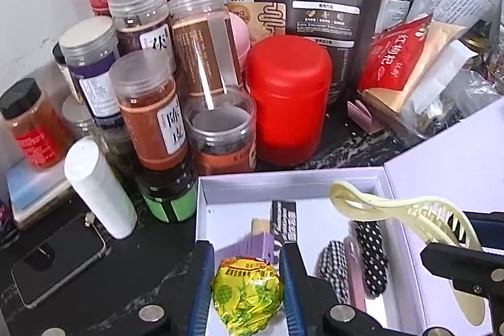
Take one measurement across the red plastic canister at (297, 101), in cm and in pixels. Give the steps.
Actual span ≈ 8.5 cm
Edge pixels: (254, 101), (327, 101)
Span in the image = 327 - 254 = 73 px
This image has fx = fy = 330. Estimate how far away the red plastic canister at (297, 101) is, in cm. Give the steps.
Distance = focal length * actual span / span in the image = 330 * 8.5 / 73 = 38.4 cm
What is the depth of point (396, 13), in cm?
52.0
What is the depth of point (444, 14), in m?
0.429
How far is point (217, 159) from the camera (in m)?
0.372
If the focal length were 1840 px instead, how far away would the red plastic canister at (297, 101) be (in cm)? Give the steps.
Distance = focal length * actual span / span in the image = 1840 * 8.5 / 73 = 214.2 cm
